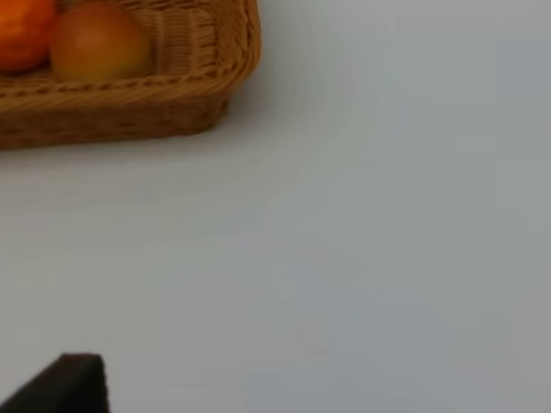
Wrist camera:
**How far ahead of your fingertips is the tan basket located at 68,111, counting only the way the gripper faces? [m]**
0.371m.

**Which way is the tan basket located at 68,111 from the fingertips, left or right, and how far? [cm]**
16.4cm left, approximately.

